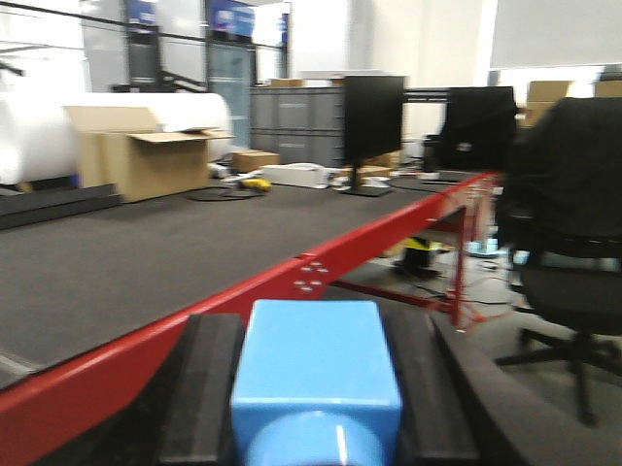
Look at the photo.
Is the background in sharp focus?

No, the background looks somewhat blurry.

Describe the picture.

A blue object sits between dark gripper fingers in front of a long, red-edged workbench with cardboard boxes and dark screens on it, and a black office chair stands to the right.

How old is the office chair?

I can't tell the chair's age from this photo.

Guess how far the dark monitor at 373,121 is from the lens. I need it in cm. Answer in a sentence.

It's roughly 176.2 cm from the lens.

